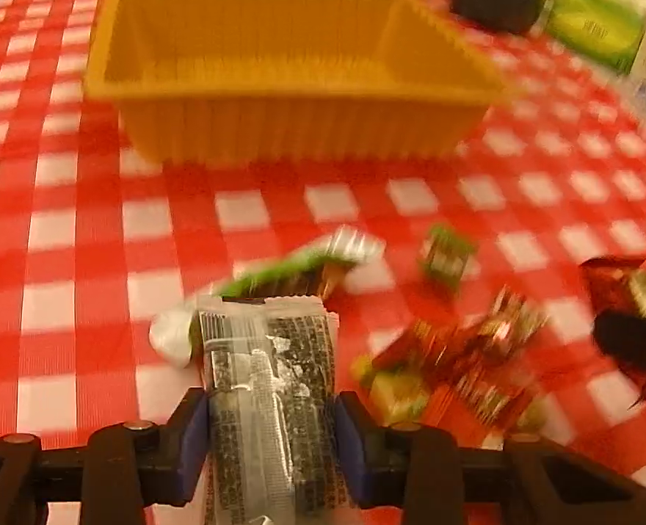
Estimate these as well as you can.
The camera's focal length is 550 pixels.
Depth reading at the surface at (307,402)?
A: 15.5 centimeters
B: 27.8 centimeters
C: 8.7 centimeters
A
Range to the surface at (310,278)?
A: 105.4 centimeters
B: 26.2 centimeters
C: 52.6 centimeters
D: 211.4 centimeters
B
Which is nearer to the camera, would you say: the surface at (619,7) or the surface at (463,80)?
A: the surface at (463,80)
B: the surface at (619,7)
A
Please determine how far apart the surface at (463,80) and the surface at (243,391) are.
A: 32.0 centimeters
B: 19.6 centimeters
A
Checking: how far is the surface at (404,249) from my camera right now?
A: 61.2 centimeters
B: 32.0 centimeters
B
